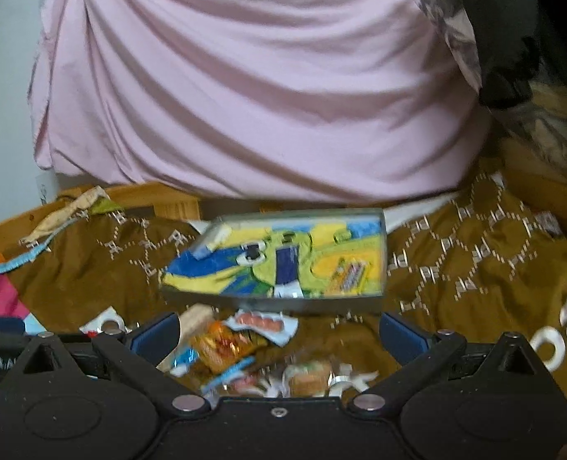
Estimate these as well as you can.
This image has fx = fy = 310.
The spot at column 296, row 191 appears at a camera distance of 62.9 centimetres.
The camera is separated from the spot at column 433, row 202 by 57.6 centimetres.
The z-distance from the camera to the spot at column 223, row 9 is 57.3 centimetres.
The z-distance from the camera to the spot at column 304, row 102 is 61.1 centimetres.
